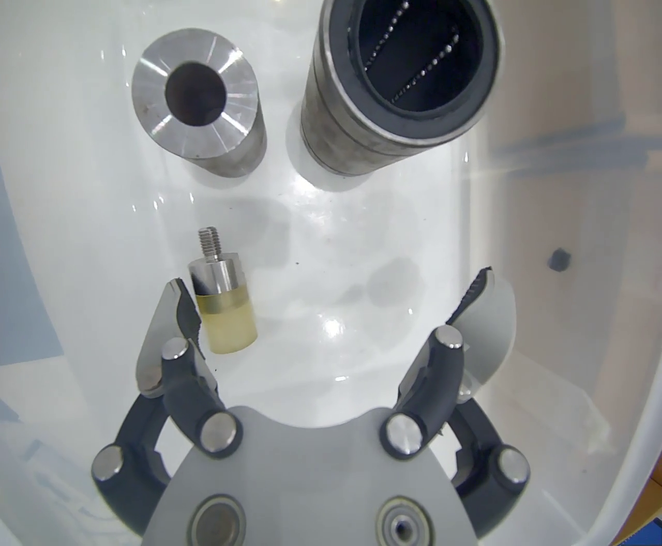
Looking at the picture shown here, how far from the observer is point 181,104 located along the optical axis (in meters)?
0.079

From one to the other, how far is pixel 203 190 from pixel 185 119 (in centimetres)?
4.9

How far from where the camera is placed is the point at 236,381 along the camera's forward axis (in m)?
0.149

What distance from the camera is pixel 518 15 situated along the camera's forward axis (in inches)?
3.63

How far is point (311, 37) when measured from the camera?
0.371 ft

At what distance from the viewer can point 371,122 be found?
0.197ft

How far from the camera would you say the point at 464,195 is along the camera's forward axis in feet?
0.461

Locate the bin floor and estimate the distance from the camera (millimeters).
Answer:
(362, 249), 141 millimeters

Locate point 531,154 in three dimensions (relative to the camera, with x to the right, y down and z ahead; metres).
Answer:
(0.096, -0.049, 0.104)

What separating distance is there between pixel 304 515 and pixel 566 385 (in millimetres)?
130

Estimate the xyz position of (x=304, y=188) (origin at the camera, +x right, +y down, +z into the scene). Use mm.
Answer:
(-8, -39, 129)

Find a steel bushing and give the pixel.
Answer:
(198,124)

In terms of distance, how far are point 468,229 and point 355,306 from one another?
0.083 meters

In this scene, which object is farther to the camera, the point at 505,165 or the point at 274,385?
the point at 274,385

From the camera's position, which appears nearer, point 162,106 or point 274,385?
point 162,106

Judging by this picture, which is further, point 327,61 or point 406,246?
point 406,246

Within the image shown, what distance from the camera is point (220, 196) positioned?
12.5 cm

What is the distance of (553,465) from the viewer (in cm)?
11.1

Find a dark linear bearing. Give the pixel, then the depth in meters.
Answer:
(397, 83), 0.098 meters
